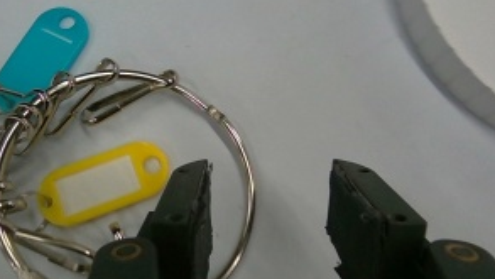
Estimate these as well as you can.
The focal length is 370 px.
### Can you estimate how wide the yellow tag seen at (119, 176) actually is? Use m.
0.021 metres

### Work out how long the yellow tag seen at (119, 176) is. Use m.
0.047 metres

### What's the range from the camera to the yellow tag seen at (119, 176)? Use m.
0.135 metres

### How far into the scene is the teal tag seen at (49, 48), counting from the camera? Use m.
0.141 metres

